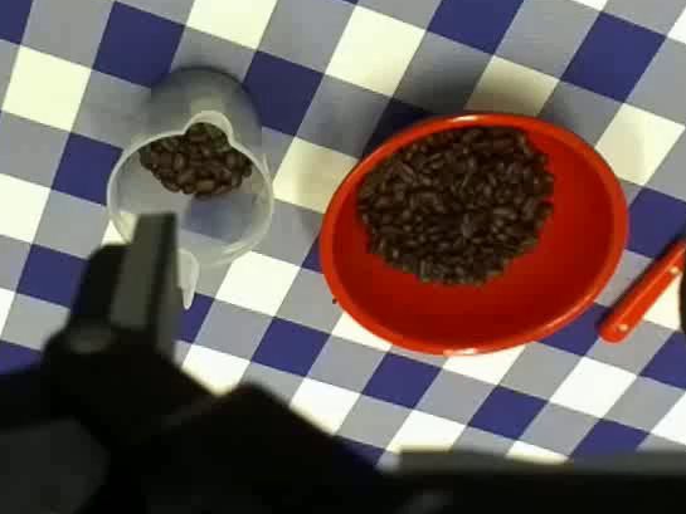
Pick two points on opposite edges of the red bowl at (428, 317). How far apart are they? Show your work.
Physical size ≈ 16.7 cm
Edge pixels: (320, 233), (626, 233)
Apparent size = 626 − 320 = 306 px
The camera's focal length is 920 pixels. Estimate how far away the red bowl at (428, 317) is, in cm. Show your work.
Depth = focal length × physical size / apparent size = 920 × 16.7 / 306 = 50.2 cm
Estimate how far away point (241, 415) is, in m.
0.095
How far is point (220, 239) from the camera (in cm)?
50.0
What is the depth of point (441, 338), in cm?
54.1
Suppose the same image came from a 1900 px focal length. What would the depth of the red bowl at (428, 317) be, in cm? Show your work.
Depth = focal length × physical size / apparent size = 1900 × 16.7 / 306 = 103.7 cm
